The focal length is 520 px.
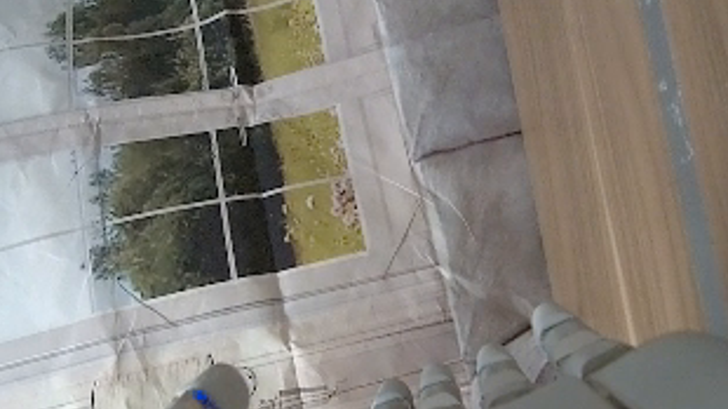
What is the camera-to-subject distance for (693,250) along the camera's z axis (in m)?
0.240

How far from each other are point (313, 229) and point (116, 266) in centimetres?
18.4

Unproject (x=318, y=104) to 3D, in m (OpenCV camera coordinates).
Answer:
(-0.047, -0.089, 0.549)

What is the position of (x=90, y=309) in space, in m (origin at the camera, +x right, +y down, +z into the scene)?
(-0.250, 0.089, 0.467)

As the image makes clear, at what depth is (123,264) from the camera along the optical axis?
1.569ft

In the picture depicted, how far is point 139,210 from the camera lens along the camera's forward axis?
0.496 m

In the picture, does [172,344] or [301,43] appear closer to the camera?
[172,344]

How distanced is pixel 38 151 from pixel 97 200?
76 mm

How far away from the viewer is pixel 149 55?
564mm

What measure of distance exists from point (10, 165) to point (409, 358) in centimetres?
41.5

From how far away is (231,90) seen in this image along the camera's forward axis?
1.816 feet

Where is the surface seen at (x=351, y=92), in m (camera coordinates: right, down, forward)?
(-0.014, -0.099, 0.549)

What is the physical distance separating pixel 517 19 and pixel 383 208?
0.189 metres

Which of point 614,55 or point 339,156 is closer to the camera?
point 614,55

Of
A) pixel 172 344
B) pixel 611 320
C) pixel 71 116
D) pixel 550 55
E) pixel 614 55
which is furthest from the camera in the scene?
pixel 71 116

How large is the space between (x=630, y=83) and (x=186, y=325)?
0.382 meters

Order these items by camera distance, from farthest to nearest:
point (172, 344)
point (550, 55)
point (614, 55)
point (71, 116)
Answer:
point (71, 116), point (172, 344), point (550, 55), point (614, 55)

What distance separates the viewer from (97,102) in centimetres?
53.6

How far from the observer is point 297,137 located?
538mm

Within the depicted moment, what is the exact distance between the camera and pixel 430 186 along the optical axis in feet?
1.677

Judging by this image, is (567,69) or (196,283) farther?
(196,283)

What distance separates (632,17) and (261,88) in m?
0.369

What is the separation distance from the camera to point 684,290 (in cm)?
25.1
